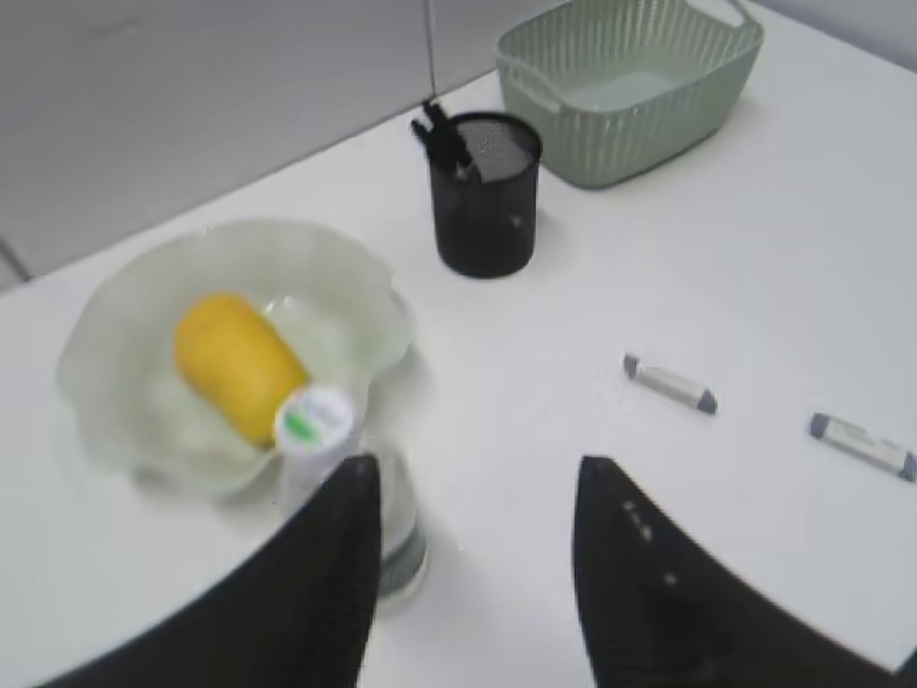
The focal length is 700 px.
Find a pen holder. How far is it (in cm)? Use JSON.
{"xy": [485, 208], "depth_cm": 47.8}
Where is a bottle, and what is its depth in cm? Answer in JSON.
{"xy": [317, 423], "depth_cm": 26.3}
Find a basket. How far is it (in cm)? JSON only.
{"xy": [622, 82], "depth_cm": 67.9}
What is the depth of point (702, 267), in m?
0.529
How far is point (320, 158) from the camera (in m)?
0.625
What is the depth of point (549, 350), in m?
0.488
